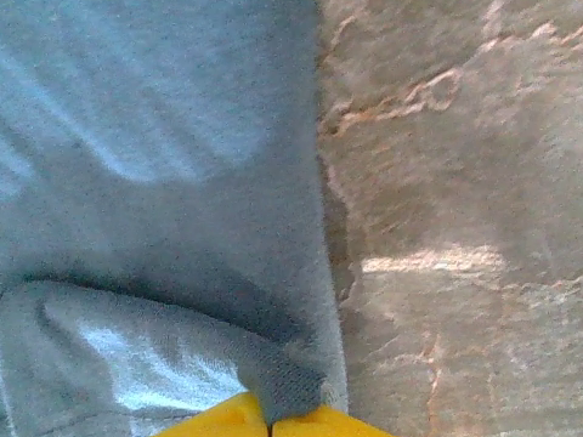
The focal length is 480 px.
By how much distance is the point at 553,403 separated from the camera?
11.3 cm

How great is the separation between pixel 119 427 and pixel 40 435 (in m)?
0.021

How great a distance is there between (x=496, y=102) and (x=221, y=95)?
4.6 cm

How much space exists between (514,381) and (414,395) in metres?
0.024

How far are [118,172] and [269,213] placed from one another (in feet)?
0.106

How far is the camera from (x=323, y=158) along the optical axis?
0.092 metres

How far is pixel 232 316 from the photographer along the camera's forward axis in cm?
10.6

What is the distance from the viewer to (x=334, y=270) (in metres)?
0.105

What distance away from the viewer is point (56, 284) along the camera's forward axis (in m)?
0.112

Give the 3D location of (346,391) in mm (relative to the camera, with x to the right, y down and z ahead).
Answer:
(14, 44, 119)

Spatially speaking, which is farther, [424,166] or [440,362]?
[440,362]

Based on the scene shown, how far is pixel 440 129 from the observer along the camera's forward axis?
8.5cm

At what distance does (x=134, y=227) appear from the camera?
102 mm

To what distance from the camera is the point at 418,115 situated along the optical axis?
0.276ft

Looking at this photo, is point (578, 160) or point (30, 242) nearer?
point (578, 160)

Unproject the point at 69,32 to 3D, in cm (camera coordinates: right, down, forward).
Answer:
(-3.9, -3.3, 8.3)

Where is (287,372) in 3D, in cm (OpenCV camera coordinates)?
(-0.1, 3.0, 9.2)

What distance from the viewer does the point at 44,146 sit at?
9.7 cm

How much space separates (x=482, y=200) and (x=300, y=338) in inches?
1.83

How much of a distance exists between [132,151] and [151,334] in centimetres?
4.1
